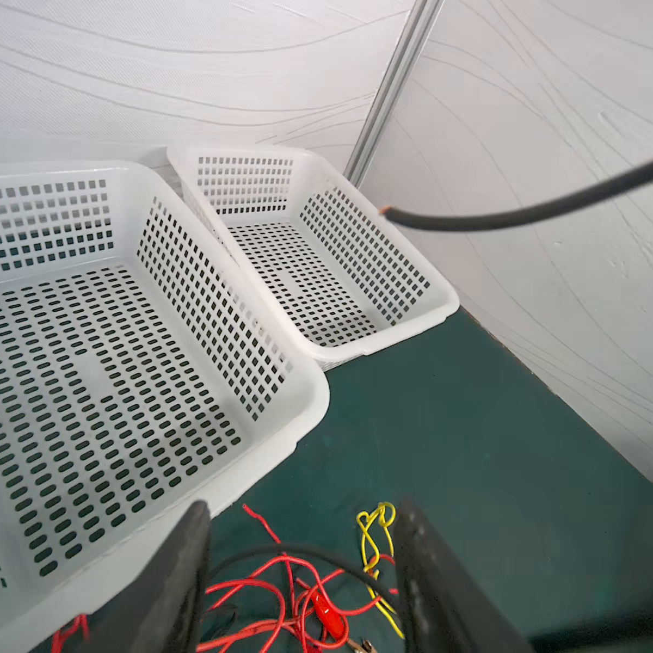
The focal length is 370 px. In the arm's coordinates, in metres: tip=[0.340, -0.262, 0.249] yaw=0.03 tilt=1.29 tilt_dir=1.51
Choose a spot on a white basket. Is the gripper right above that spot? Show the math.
White basket: at (55, 359)
Where the gripper would land: (188, 649)
Gap right in the image ≈ -0.163 m
Gap up in the image ≈ 0.189 m
Image right, in the arm's axes = (cos(yaw), sin(yaw)) = (cos(0.03), sin(0.03)) = (1.000, 0.030)
Image up, in the arm's axes = (-sin(yaw), cos(yaw)) = (-0.030, 1.000)
Move = gap right × image right + gap up × image up = -0.163 × (1.000, 0.030) + 0.189 × (-0.030, 1.000) = (-0.169, 0.184) m
Target = tip + move = (0.340, -0.262) + (-0.169, 0.184) = (0.171, -0.078) m
Distance to move = √((-0.169)² + 0.184²) = 0.250 m
Lined up (within 0.02 m)? 0.250 ≥ 0.02, so no
